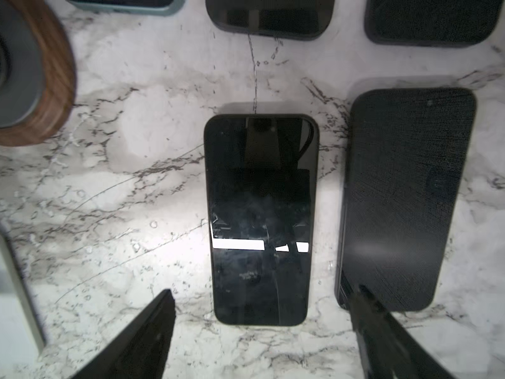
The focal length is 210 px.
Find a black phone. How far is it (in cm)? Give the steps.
Location: (286, 19)
Endpoints: (211, 19), (330, 19)
Size in pixels = 330 - 211 = 119 px
Physical size ~ 6.7 cm
Depth = focal length * physical size / size in pixels = 210 * 6.7 / 119 = 11.8 cm
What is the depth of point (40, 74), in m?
0.125
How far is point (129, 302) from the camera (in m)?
0.169
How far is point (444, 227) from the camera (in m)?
0.143
